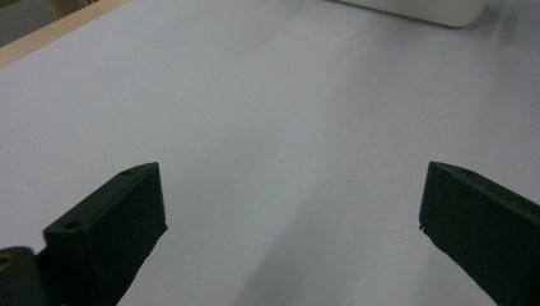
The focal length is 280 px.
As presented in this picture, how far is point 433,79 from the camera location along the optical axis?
0.245 metres

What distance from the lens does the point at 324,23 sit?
1.024ft

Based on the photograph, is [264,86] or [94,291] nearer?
[94,291]

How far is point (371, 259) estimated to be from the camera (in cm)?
15.4

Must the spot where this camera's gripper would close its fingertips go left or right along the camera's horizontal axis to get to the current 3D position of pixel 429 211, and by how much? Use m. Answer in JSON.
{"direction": "right", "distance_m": 0.043}

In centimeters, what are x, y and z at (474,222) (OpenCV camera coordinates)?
(5.5, 1.9, 7.4)

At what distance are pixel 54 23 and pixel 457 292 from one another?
0.520 meters

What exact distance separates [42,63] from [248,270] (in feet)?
0.986

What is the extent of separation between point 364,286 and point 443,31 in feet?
0.916

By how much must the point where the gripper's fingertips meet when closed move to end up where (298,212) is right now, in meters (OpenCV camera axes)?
(0.008, 0.030, 0.060)

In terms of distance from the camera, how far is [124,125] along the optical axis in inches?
8.83

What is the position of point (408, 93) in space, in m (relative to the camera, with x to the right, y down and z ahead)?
(0.118, -0.051, 0.235)

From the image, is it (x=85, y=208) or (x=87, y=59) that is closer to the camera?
(x=85, y=208)

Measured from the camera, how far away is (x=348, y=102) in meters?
0.232

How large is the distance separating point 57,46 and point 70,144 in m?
0.162

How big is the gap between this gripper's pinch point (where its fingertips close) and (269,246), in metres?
0.067

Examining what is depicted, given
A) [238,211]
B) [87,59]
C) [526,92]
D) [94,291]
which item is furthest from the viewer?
[87,59]

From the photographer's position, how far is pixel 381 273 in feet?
0.491

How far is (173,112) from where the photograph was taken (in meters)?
0.232

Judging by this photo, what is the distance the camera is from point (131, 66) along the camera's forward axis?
0.275 metres

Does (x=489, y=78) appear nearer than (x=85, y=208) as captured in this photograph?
No

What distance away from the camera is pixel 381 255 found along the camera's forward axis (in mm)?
155

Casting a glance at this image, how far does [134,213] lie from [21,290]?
2.8 centimetres

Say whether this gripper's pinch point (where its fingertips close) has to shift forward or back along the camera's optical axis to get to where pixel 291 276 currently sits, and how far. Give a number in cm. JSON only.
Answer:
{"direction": "forward", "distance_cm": 3.7}

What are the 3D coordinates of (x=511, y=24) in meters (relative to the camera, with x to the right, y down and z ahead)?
(0.256, -0.136, 0.292)

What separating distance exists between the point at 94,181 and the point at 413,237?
0.210 m

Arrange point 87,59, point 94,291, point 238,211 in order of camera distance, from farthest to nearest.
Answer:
point 87,59
point 238,211
point 94,291
